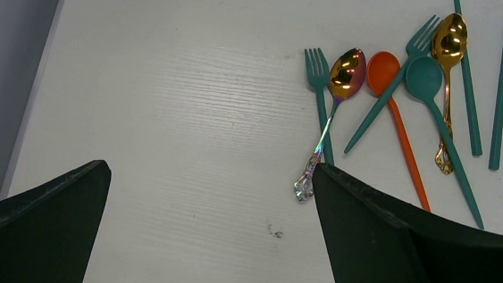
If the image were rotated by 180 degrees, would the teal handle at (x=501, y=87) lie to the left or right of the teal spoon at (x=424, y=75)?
left
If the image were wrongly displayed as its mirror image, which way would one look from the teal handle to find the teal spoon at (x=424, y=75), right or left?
right
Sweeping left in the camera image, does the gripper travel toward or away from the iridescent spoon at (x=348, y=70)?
away from
